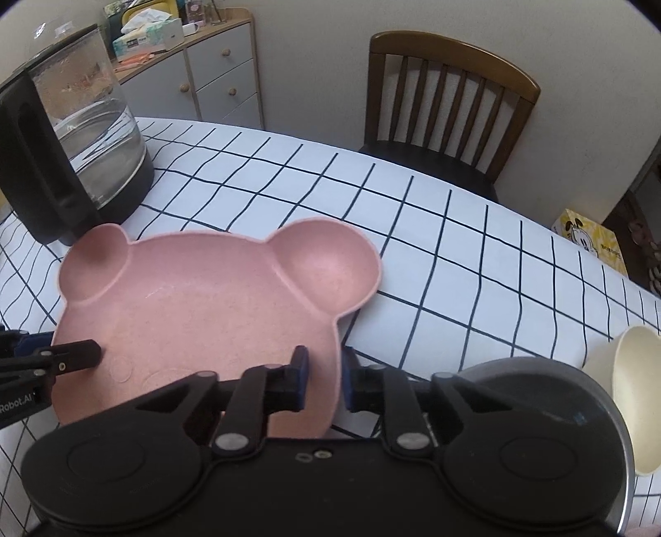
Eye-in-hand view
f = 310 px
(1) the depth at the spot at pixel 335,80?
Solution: about 789 millimeters
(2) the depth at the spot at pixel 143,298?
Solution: about 192 millimeters
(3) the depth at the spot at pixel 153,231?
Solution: about 231 millimeters
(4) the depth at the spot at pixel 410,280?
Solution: about 211 millimeters
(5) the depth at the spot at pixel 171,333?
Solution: about 183 millimeters
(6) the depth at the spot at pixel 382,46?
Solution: about 587 millimeters
